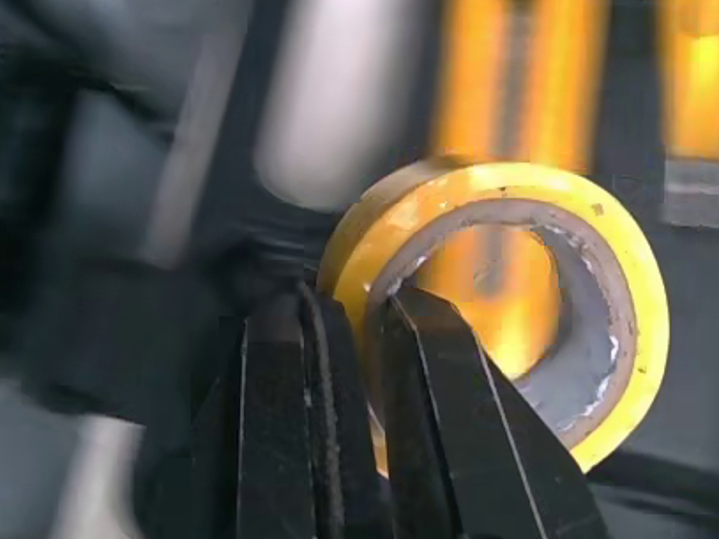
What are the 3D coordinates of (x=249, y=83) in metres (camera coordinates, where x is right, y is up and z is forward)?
(-0.026, 0.044, 0.161)

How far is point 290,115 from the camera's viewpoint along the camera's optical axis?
0.17m

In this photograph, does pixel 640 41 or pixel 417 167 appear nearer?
pixel 417 167

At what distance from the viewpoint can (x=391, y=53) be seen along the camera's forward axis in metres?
0.17

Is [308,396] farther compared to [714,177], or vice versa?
[714,177]

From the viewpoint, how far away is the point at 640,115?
159mm

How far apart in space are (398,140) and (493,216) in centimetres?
8.0

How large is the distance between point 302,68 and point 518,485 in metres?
0.13

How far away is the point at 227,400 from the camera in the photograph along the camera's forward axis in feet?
0.24

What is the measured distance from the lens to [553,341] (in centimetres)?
13.6

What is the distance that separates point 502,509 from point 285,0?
0.458 feet

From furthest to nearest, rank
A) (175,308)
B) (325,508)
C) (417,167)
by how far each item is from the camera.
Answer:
1. (175,308)
2. (417,167)
3. (325,508)

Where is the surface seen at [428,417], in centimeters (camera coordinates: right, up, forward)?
(0.6, -1.4, 7.0)

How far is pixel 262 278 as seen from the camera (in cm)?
15.2

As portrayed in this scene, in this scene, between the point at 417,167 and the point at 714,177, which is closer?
the point at 417,167

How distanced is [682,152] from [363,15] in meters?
0.08

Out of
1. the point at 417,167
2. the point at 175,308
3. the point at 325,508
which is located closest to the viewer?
the point at 325,508

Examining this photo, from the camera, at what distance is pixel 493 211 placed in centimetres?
9.1

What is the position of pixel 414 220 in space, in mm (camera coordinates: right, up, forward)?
(6, 6, 88)

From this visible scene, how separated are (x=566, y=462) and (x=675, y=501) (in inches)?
3.77

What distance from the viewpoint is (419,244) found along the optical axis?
8.9cm

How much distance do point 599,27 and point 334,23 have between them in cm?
6.3

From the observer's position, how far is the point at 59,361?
0.436 ft
